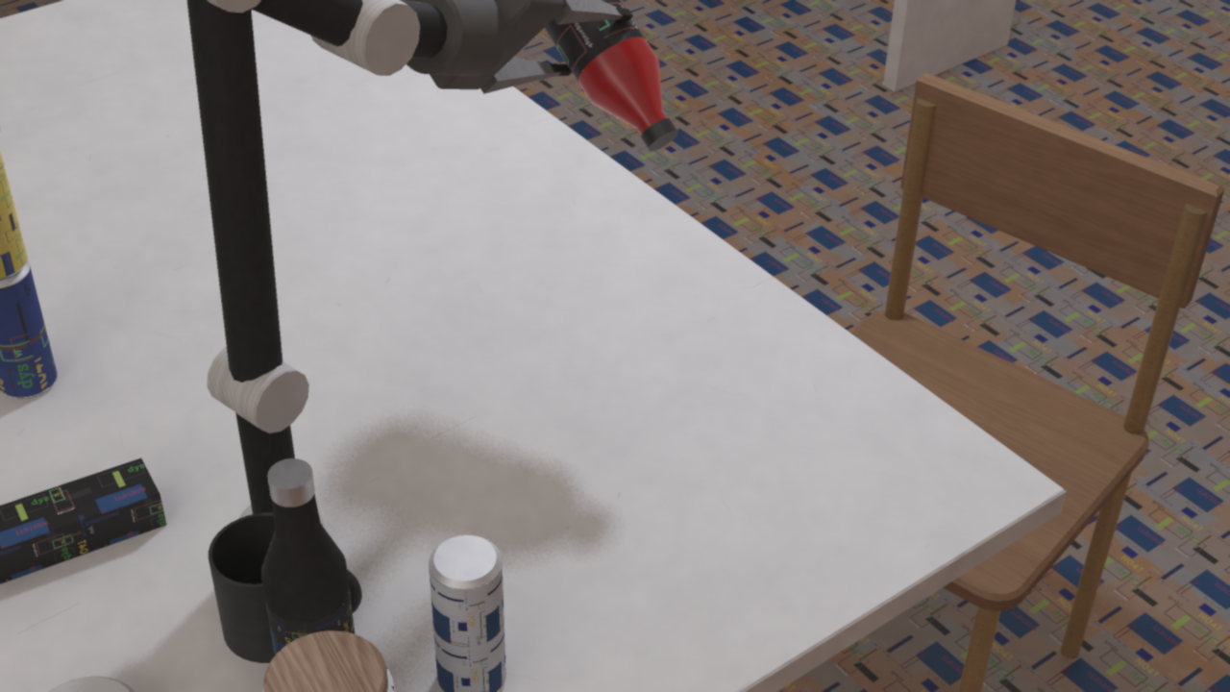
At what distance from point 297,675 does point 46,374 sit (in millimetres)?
548

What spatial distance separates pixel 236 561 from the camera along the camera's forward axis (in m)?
1.316

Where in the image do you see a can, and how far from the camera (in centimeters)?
(468, 614), 120.4 centimeters

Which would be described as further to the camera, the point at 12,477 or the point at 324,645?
the point at 12,477

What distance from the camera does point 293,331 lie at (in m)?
1.616

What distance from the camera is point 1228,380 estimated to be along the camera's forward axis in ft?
10.034

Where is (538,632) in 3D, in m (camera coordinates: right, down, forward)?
(-0.061, 0.228, 1.326)

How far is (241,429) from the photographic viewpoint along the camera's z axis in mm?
1288

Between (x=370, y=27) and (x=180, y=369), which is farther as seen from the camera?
(x=180, y=369)

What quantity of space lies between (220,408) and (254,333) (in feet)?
1.062

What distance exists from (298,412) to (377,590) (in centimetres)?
17.2

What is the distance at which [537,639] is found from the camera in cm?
132.1

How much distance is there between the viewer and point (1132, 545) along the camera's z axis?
8.951 ft

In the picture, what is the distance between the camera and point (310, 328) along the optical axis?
1.620 metres

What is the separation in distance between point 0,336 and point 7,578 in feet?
0.786

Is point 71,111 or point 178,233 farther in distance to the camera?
point 71,111

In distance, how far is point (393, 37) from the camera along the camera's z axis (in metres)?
1.151

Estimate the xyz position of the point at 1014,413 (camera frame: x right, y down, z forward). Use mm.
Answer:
(545, 92, 2278)
